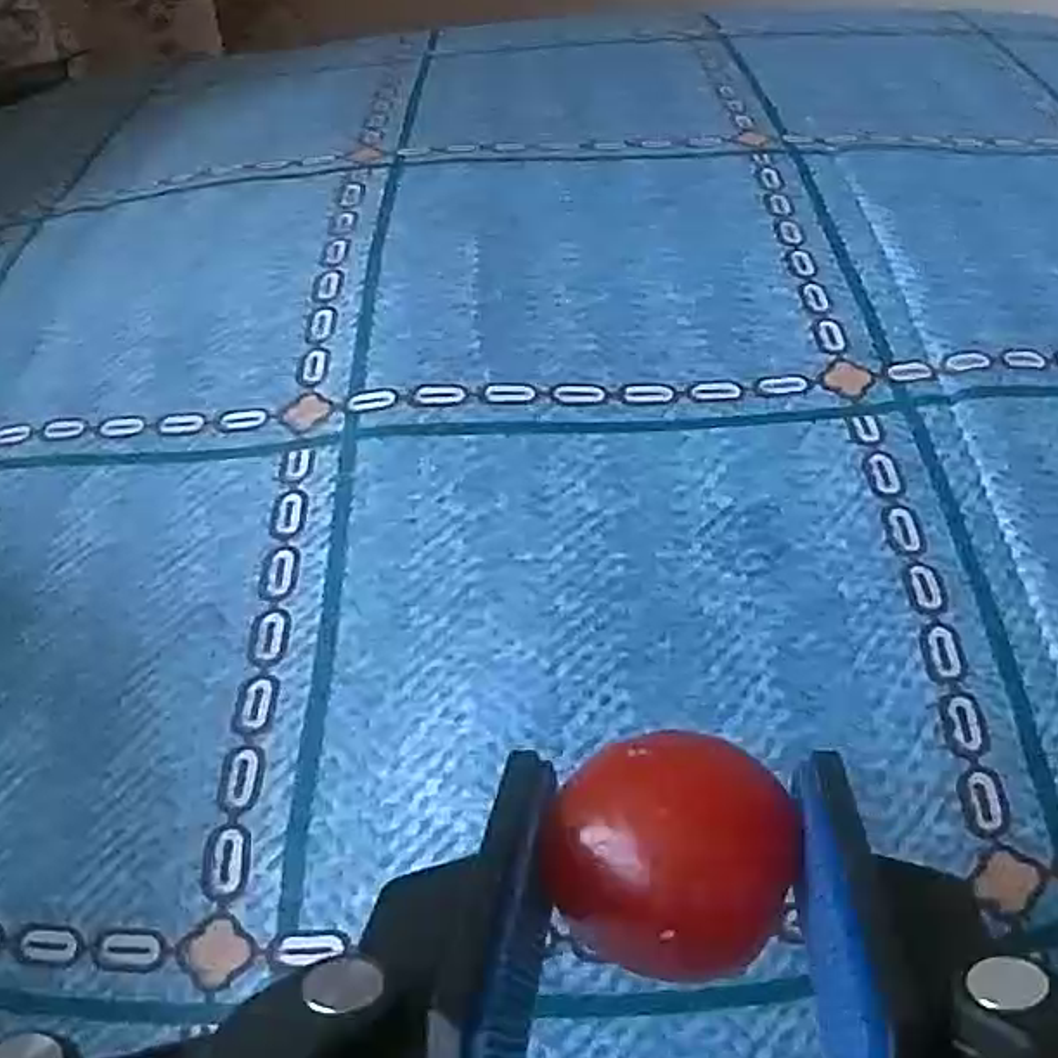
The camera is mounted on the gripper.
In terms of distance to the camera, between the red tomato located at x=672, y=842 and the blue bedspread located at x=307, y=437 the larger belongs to the blue bedspread.
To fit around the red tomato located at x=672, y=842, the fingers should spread 2.6 cm.
